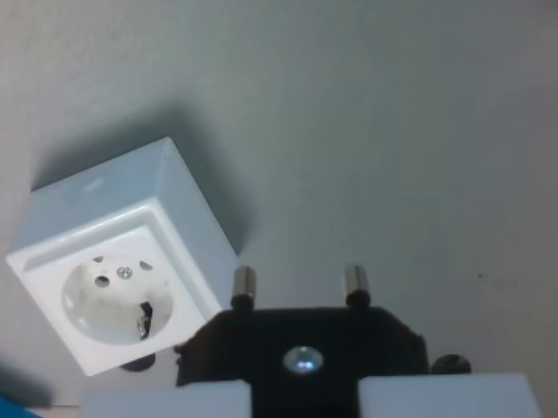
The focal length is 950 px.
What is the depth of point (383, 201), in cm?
37.9
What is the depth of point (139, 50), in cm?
35.0
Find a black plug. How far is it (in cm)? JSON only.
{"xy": [302, 344], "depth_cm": 11.7}
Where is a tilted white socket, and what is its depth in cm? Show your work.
Position in the image: (125, 258)
Edge pixels: (74, 174), (172, 347)
Size in the image = √((172 - 74)² + (347 - 174)²) = 199 px
Real size ≈ 7.6 cm
Depth = focal length · real size / size in the image = 950 · 7.6 / 199 = 36.3 cm
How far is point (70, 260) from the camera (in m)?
0.334
